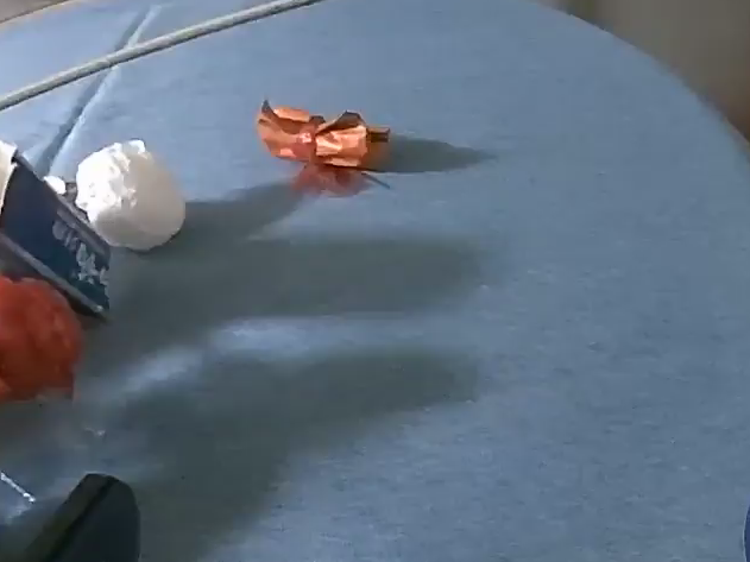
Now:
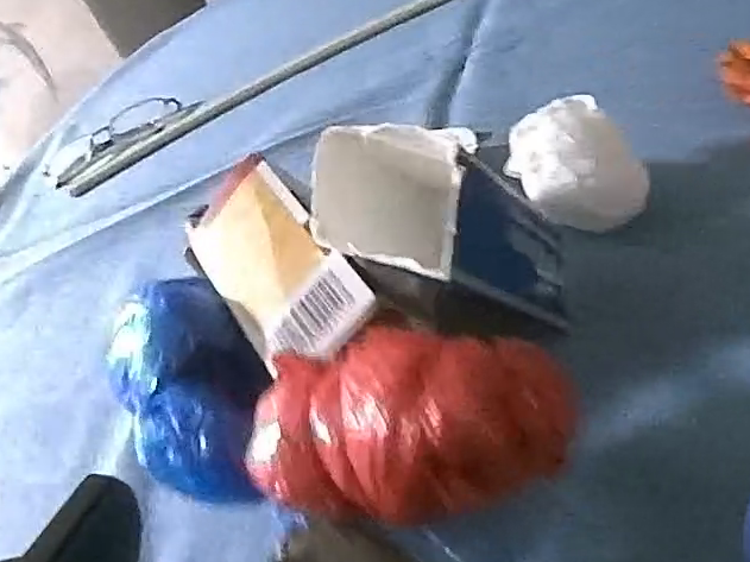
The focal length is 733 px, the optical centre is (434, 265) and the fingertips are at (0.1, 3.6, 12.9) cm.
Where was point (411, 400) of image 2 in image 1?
out of view
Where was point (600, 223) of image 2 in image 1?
[145, 241]
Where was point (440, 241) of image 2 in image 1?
out of view
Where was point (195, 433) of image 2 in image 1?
out of view
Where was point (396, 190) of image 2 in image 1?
out of view
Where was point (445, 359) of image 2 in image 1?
out of view
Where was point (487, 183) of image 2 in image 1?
[41, 186]
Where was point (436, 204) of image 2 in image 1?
out of view
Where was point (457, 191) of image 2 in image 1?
[8, 179]
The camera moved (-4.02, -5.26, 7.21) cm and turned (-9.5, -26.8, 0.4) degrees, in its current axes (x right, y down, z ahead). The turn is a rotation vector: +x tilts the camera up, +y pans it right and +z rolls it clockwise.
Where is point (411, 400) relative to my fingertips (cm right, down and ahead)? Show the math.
Match in image 1: out of view, so can't triangulate
Depth by eye ≈ 15.9 cm
Right of the camera = (x - centre x) × depth / focal length = (411 - 434) × 15.9 / 733 = -0.5 cm
Down from the camera = (y - centre y) × depth / focal length = (400 - 265) × 15.9 / 733 = 2.9 cm
From the fingertips = (right, down, depth) - fingertips = (-0.5, 2.9, 15.9) - (0.1, 3.6, 12.9) = (-0.6, -0.7, 3.0) cm
Would the fingertips close on that exact spot? no
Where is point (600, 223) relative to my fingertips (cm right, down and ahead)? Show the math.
Match in image 1: (145, 241)
Lens distortion: too large to triangulate
Depth by eye ≈ 27.9 cm
Right of the camera = (x - centre x) × depth / focal length = (600 - 434) × 27.9 / 733 = 6.3 cm
Down from the camera = (y - centre y) × depth / focal length = (223 - 265) × 27.9 / 733 = -1.6 cm
From the fingertips = (right, down, depth) - fingertips = (6.3, -1.6, 27.9) - (0.1, 3.6, 12.9) = (6.2, -5.2, 15.0) cm
Would the fingertips close on that exact spot? no
